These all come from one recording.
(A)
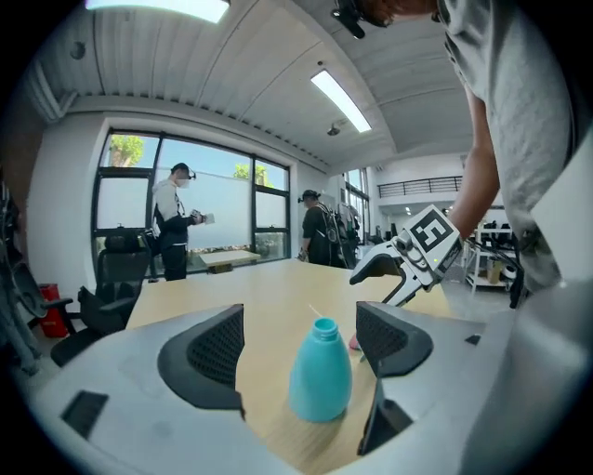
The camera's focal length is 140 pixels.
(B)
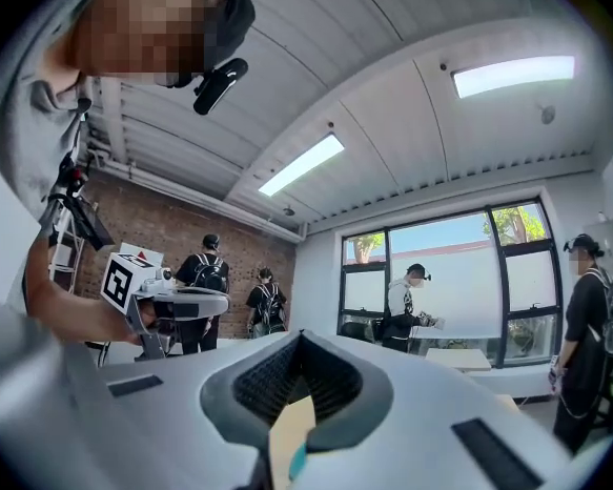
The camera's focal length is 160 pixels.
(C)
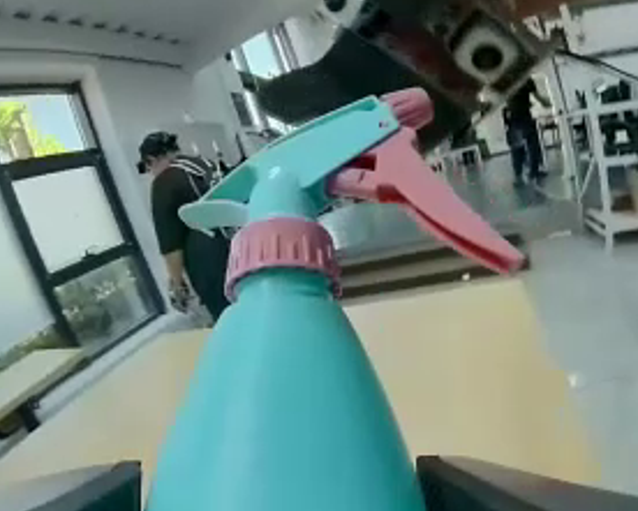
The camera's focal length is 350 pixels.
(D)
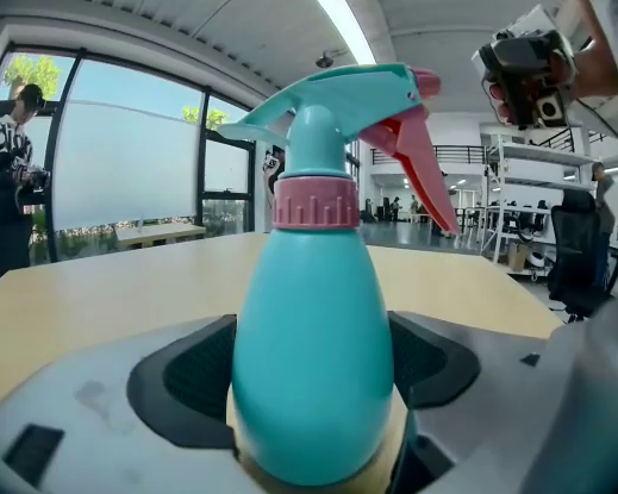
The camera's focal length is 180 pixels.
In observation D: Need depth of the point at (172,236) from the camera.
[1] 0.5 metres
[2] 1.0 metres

[2]

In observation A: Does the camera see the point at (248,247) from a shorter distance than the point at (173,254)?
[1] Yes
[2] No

[2]

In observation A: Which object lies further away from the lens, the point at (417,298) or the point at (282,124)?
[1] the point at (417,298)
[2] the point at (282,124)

[2]

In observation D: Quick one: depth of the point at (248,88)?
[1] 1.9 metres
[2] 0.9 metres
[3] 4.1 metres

[1]

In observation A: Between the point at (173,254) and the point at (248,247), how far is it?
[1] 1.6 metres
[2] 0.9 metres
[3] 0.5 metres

[1]

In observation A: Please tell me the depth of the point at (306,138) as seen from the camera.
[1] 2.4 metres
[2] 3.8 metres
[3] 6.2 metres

[1]

